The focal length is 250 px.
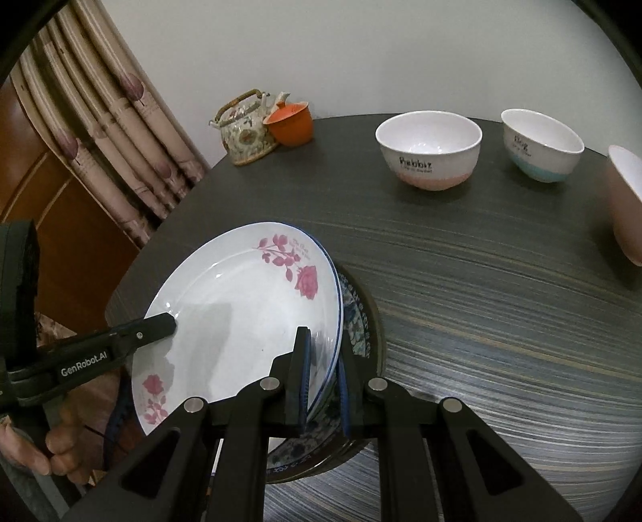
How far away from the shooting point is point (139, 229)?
0.69m

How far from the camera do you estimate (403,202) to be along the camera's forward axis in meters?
0.24

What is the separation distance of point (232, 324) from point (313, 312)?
62mm

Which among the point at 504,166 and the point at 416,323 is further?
the point at 504,166

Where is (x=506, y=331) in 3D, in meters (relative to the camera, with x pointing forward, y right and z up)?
(0.132, 0.130, -0.043)

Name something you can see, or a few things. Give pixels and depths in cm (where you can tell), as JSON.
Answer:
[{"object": "blue patterned plate", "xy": [357, 317], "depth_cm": 15.6}, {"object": "pink bowl", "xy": [626, 201]}, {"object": "curtain", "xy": [120, 141]}, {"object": "Rabbit bowl", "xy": [429, 149]}, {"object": "blue-based bowl", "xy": [542, 145]}]

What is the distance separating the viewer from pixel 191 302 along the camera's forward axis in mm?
178

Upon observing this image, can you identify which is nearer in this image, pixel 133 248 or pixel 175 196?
pixel 133 248

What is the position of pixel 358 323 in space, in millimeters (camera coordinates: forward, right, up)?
(154, 25, -34)

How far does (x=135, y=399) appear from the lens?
117 mm

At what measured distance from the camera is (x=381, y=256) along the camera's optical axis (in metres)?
0.21

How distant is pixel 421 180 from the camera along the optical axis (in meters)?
0.21

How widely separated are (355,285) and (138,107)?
3.044 ft

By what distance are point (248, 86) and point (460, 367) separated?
656 mm

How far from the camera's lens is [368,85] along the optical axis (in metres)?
0.35

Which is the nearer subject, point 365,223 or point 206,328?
point 206,328

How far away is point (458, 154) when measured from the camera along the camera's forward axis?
172 millimetres

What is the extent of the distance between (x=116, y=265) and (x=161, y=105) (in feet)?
1.97
